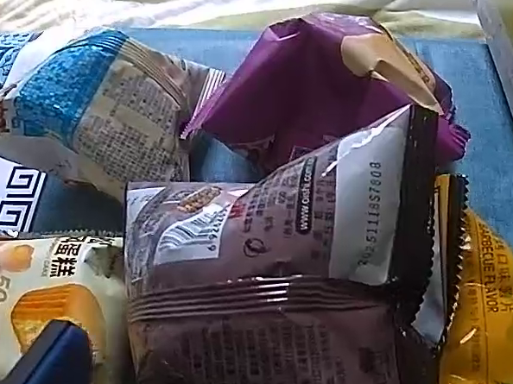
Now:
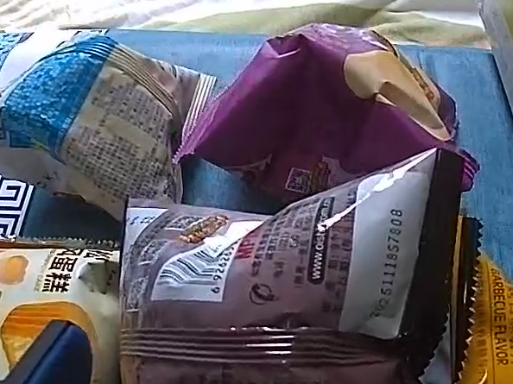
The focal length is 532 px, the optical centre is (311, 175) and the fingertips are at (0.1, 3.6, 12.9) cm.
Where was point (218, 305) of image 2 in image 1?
[215, 261]
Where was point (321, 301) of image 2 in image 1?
[310, 249]
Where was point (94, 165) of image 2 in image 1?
[104, 153]
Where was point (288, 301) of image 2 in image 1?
[278, 251]
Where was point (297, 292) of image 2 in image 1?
[287, 242]
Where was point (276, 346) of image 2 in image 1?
[271, 294]
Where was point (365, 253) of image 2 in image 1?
[348, 204]
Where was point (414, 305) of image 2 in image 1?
[400, 251]
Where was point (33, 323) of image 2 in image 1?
[41, 307]
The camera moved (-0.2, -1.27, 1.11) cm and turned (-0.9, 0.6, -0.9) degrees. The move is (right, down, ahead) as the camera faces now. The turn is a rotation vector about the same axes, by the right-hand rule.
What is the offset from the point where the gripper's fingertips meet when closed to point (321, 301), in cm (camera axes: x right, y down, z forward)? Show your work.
Match in image 1: (310, 249)
Lens distortion: small
Corrected for the turn = (310, 249) rotated by (0.9, -0.6, 0.9) degrees = (303, 240)
Shift in y = 240 - 301 = -61 px
Pixels from centre = 240 - 175 = 65 px
Depth = (focal length × move down - pixels from centre × move ahead) / shift = (532 × (-1.27) - 65 × 1.11) / (-61) = (-675.64 - 72.15) / (-61) = -747.79 / (-61) = 12.3 cm
Right of the camera = (x - centre x) × depth / focal length = (321 - 311) × 12.3 / 532 = 0.2 cm
Down from the camera = (y - centre y) × depth / focal length = (301 - 175) × 12.3 / 532 = 2.9 cm
Offset = (right, down, depth) - fingertips = (0.2, 2.9, 12.3) - (0.1, 3.6, 12.9) = (0.1, -0.7, -0.6) cm
Between the fingers? yes
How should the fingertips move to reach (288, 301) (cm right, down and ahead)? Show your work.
Match in image 1: (278, 251)
Lens distortion: small
Corrected for the turn = (278, 251) rotated by (0.9, -0.6, 0.9) degrees = (271, 242)
Shift in y = 242 - 301 = -59 px
Pixels from centre = 242 - 175 = 67 px
Depth = (focal length × move down - pixels from centre × move ahead) / shift = (532 × (-1.27) - 67 × 1.11) / (-59) = (-675.64 - 74.37) / (-59) = -750.01 / (-59) = 12.7 cm
Right of the camera = (x - centre x) × depth / focal length = (288 - 311) × 12.7 / 532 = -0.5 cm
Down from the camera = (y - centre y) × depth / focal length = (301 - 175) × 12.7 / 532 = 3.0 cm
Offset = (right, down, depth) - fingertips = (-0.5, 3.0, 12.7) - (0.1, 3.6, 12.9) = (-0.6, -0.6, -0.2) cm
Between the fingers? yes
